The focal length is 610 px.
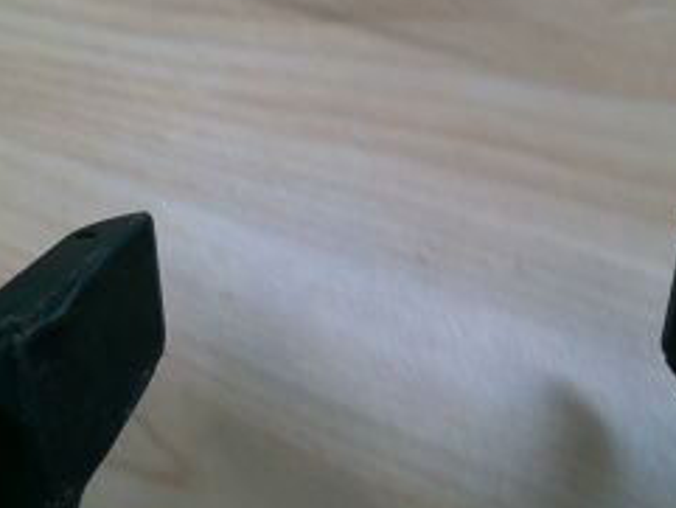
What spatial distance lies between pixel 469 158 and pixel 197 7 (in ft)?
0.29

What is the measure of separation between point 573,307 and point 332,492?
0.06 m

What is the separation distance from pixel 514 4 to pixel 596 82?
3.5cm

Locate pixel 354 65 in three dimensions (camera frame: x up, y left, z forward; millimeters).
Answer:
(48, -4, 155)

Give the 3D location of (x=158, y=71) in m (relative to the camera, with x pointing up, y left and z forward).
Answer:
(0.046, 0.045, 0.155)

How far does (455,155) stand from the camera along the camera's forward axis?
14.1cm

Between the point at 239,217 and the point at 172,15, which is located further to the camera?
the point at 172,15

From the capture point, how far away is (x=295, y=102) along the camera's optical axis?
0.15 m

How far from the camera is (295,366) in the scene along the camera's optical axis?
0.12 m

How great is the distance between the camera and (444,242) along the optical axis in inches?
5.10

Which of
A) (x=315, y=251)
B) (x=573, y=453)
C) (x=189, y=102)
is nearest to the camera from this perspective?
(x=573, y=453)

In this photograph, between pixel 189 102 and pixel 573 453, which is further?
pixel 189 102

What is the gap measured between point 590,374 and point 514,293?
21mm

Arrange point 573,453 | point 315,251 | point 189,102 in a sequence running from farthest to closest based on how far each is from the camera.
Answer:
1. point 189,102
2. point 315,251
3. point 573,453

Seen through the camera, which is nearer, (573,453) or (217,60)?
(573,453)

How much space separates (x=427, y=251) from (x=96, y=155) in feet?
0.26

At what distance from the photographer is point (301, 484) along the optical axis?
10.7 cm

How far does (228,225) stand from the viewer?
13.2cm

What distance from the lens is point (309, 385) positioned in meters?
0.12

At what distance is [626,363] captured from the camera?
116 mm

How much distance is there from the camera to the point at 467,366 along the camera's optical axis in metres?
0.12

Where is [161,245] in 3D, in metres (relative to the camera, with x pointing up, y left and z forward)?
(0.002, 0.037, 0.130)

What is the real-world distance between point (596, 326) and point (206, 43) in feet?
0.39
